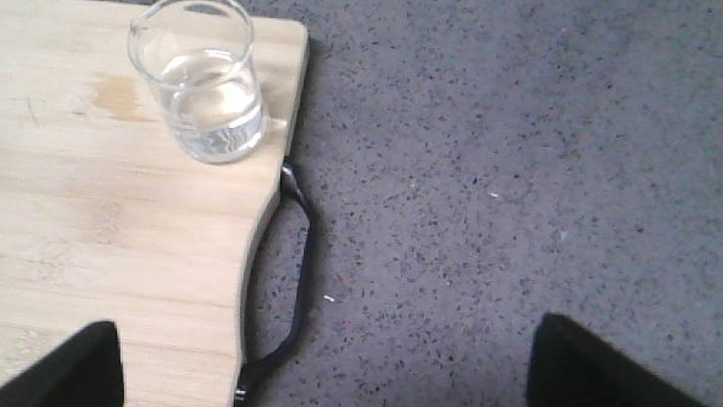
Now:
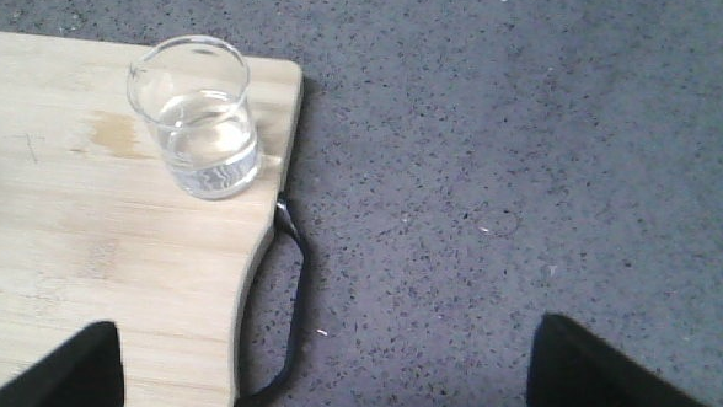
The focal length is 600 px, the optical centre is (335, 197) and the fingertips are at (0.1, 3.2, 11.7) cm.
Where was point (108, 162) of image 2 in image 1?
[111, 126]
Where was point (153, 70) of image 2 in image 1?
[154, 29]
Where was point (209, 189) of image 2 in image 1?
[214, 153]
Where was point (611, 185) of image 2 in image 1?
[625, 149]
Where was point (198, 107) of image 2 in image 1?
[202, 68]
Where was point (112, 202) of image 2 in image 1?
[115, 166]
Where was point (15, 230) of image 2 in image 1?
[17, 194]
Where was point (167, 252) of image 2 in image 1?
[172, 217]
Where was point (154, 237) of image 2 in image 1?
[158, 202]
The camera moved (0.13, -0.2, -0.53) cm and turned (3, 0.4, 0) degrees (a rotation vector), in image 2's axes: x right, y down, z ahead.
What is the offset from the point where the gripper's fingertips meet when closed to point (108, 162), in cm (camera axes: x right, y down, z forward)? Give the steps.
Match in image 1: (111, 126)
Lens distortion: small
Without the rotation = (111, 126) rotated by (-3, -0.4, 0) degrees = (107, 158)
Parallax in y = 158 − 162 = -4 px, too small to triangulate
Depth ≈ 29.4 cm
Right of the camera = (x − centre x) × depth / focal length = (108 − 335) × 29.4 / 600 = -11.1 cm
Down from the camera = (y − centre y) × depth / focal length = (162 − 197) × 29.4 / 600 = -1.7 cm
From the fingertips = (right, down, depth) − fingertips = (-11.1, -1.7, 29.4) − (0.1, 3.2, 11.7) = (-11.2, -4.9, 17.7) cm
Would the fingertips close on that exact spot? no
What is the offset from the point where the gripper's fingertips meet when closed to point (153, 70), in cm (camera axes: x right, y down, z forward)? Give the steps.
Match in image 1: (154, 29)
Lens distortion: small
Without the rotation = (154, 29) rotated by (-3, -0.4, 0) degrees = (152, 62)
Parallax in y = 62 − 70 = -8 px, too small to triangulate
Depth ≈ 25.3 cm
Right of the camera = (x − centre x) × depth / focal length = (153 − 335) × 25.3 / 600 = -7.7 cm
Down from the camera = (y − centre y) × depth / focal length = (70 − 197) × 25.3 / 600 = -5.4 cm
From the fingertips = (right, down, depth) − fingertips = (-7.7, -5.4, 25.3) − (0.1, 3.2, 11.7) = (-7.8, -8.6, 13.6) cm
Would the fingertips close on that exact spot? no
